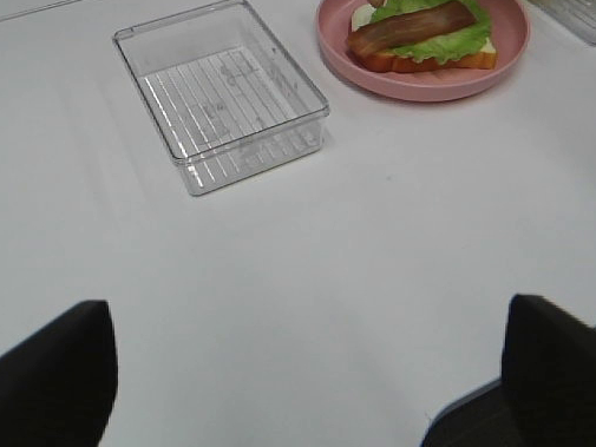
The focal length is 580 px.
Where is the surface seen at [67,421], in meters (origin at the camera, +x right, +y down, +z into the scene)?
(-0.038, 0.033, 0.101)

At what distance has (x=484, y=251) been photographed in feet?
1.403

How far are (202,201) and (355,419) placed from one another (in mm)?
207

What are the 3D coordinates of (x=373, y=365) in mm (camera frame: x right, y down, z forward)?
(48, 90, 379)

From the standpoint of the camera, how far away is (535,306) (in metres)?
0.111

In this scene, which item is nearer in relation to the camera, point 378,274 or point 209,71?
point 378,274

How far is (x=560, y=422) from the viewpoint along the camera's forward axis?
101mm

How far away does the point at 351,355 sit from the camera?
15.11 inches

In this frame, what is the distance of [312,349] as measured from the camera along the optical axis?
0.387 m

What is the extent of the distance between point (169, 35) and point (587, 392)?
0.536 meters

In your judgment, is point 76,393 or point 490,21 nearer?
point 76,393

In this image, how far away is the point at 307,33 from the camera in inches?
23.80

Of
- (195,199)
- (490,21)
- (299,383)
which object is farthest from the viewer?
(490,21)

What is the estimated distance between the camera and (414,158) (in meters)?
0.487

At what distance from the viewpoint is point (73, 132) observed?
0.524 metres

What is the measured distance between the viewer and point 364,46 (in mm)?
544

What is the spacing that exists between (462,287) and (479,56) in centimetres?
24.3

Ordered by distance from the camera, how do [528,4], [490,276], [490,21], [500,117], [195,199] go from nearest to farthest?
[490,276] < [195,199] < [500,117] < [490,21] < [528,4]

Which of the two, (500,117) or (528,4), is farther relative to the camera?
(528,4)

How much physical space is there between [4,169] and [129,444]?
27.1cm

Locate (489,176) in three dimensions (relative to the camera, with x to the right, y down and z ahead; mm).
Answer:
(156, -39, 472)

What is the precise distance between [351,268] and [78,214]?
0.722 feet

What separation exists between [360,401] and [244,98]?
0.990ft
